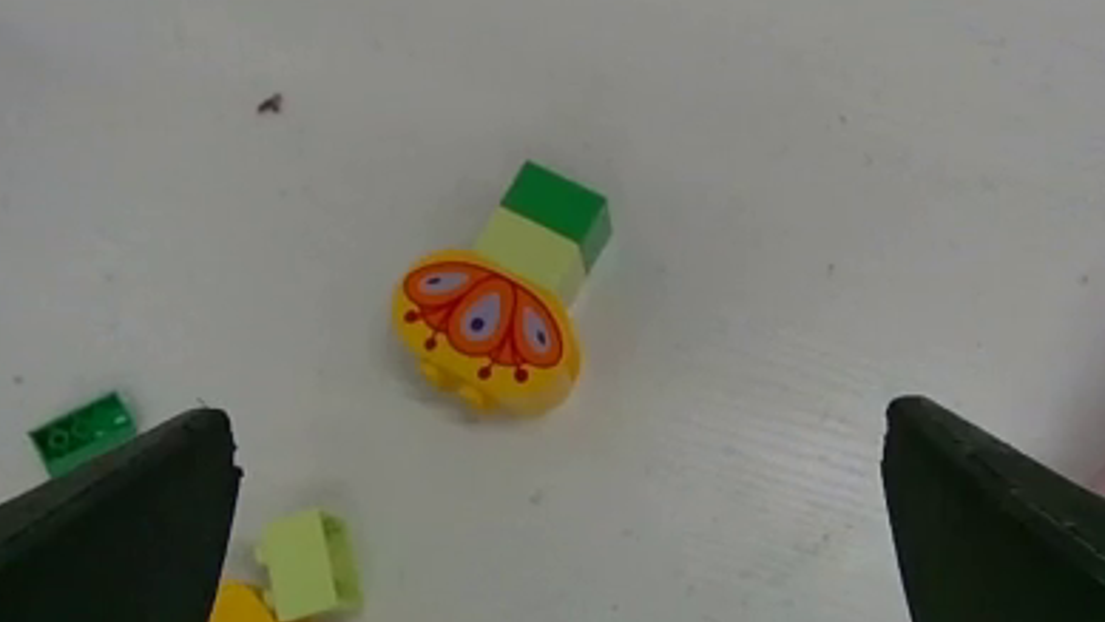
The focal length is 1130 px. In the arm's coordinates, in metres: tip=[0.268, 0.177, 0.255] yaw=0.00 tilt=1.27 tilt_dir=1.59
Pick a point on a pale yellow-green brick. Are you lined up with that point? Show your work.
Pale yellow-green brick: pixel (512, 242)
Going straight down, the gripper lands at: (646, 617)
Gap right in the image ≈ -0.039 m
Gap up in the image ≈ 0.117 m
Image right, in the arm's axes = (cos(yaw), sin(yaw)) = (cos(0.00), sin(0.00)) = (1.000, 0.000)
Image up, in the arm's axes = (-sin(yaw), cos(yaw)) = (0.000, 1.000)
Move = gap right × image right + gap up × image up = -0.039 × (1.000, 0.000) + 0.117 × (0.000, 1.000) = (-0.039, 0.117) m
New position = tip + move = (0.268, 0.177) + (-0.039, 0.117) = (0.229, 0.294) m
Distance to move = √((-0.039)² + 0.117²) = 0.123 m
Lined up (within 0.02 m)? 0.123 ≥ 0.02, so no
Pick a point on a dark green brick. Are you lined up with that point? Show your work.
Dark green brick: pixel (549, 200)
Going straight down, the gripper lands at: (646, 617)
Gap right in the image ≈ -0.027 m
Gap up in the image ≈ 0.132 m
Image right, in the arm's axes = (cos(yaw), sin(yaw)) = (cos(0.00), sin(0.00)) = (1.000, 0.000)
Image up, in the arm's axes = (-sin(yaw), cos(yaw)) = (0.000, 1.000)
Move = gap right × image right + gap up × image up = -0.027 × (1.000, 0.000) + 0.132 × (0.000, 1.000) = (-0.027, 0.132) m
New position = tip + move = (0.268, 0.177) + (-0.027, 0.132) = (0.241, 0.309) m
Distance to move = √((-0.027)² + 0.132²) = 0.135 m
Lined up (within 0.02 m)? 0.135 ≥ 0.02, so no
